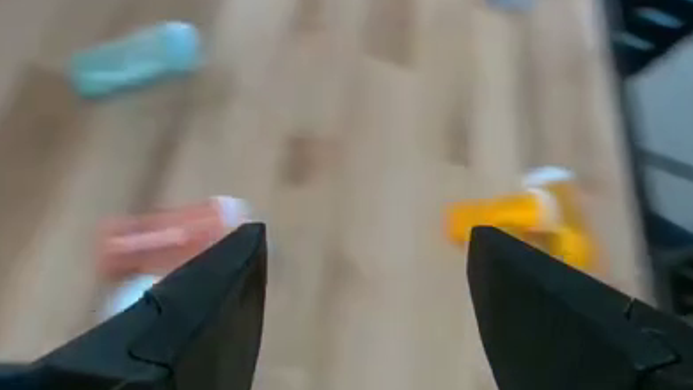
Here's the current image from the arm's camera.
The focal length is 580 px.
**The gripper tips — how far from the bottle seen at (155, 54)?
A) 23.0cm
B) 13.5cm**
A) 23.0cm

